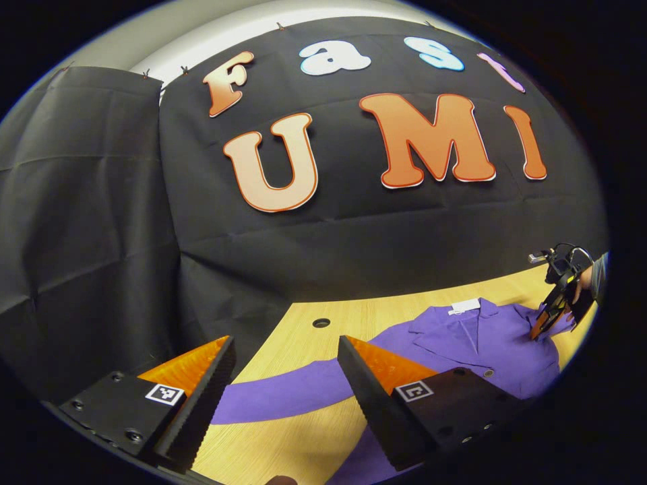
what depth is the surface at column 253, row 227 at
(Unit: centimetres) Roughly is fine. Roughly 72 centimeters
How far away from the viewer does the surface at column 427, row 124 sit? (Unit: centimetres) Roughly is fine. Roughly 48 centimeters
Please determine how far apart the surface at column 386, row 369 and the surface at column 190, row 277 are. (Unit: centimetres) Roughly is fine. Roughly 91 centimeters
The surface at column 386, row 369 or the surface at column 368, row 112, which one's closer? The surface at column 386, row 369
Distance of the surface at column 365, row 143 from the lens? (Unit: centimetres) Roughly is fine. Roughly 55 centimeters
